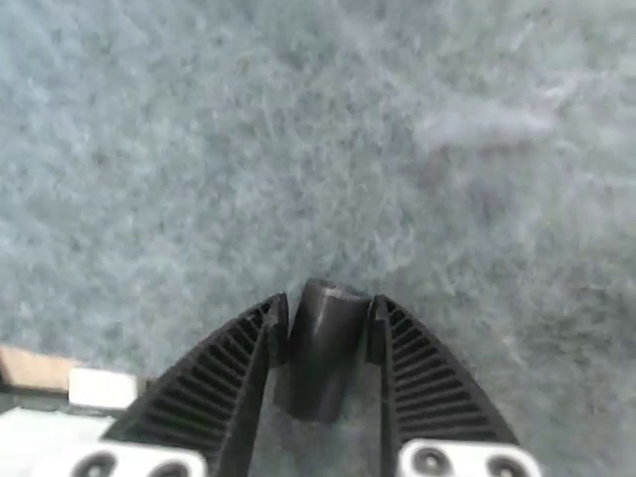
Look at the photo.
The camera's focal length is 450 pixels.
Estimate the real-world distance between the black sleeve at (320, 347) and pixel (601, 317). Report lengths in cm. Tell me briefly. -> Around 8.0 cm, point to point.
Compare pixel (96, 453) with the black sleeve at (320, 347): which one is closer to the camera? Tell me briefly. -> Closer: pixel (96, 453)
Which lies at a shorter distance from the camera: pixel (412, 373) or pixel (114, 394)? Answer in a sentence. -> Pixel (412, 373) is the nearer one.
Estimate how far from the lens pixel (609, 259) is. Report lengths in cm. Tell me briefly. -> 12.7 cm, roughly.
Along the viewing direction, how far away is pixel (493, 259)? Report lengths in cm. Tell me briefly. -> Maybe 13.0 cm.
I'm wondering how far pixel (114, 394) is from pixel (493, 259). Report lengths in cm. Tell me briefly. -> Estimated: 11.9 cm.
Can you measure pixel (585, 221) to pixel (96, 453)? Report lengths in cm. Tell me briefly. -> Straight line: 13.0 cm.
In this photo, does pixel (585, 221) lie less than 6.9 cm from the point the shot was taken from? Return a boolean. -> false
